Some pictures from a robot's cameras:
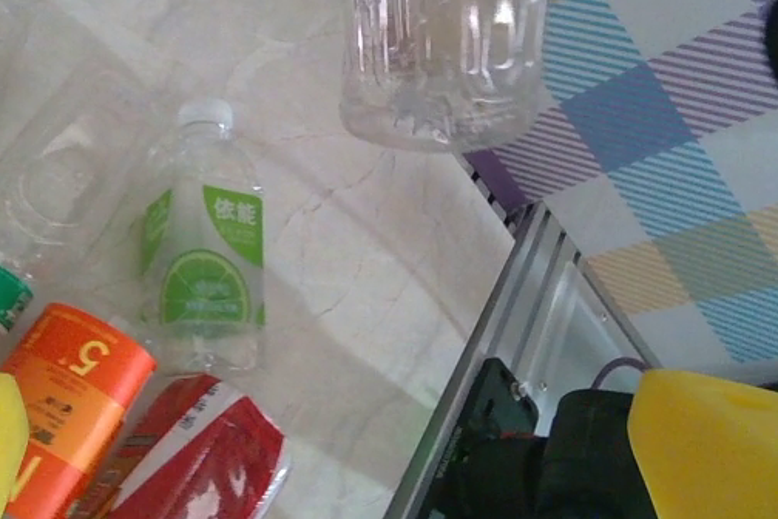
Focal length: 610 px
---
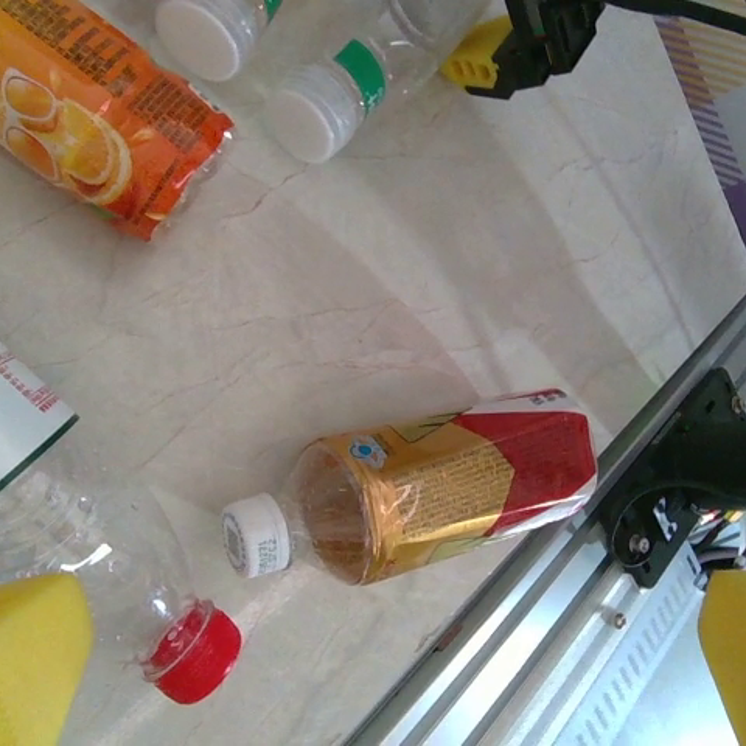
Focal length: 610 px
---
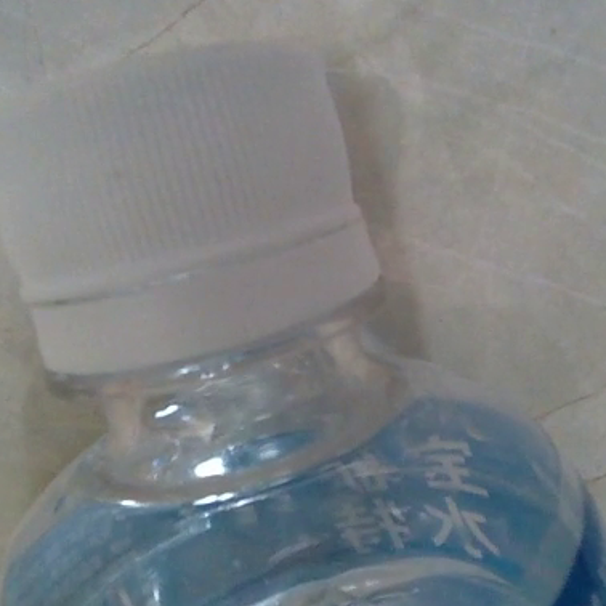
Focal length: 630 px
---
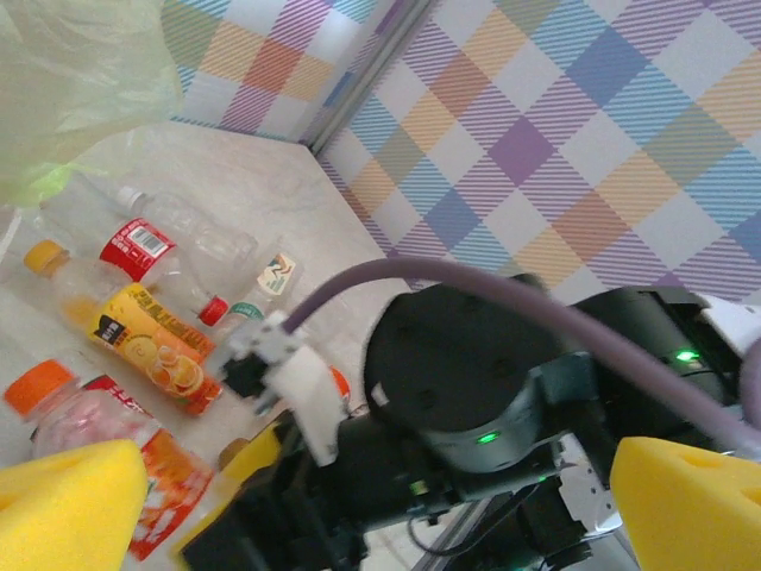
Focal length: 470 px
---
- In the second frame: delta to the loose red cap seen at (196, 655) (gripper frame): Left by 7 cm; down by 11 cm; forward by 8 cm
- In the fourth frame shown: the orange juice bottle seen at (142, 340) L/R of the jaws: Left
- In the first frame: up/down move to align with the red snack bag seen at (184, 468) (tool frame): Down by 15 cm
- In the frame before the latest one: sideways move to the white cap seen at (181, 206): Left by 2 cm
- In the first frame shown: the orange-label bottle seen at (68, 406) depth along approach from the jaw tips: 11 cm
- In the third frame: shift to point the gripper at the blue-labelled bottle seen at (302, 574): Left by 0 cm; up by 2 cm
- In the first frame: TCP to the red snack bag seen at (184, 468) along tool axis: 11 cm
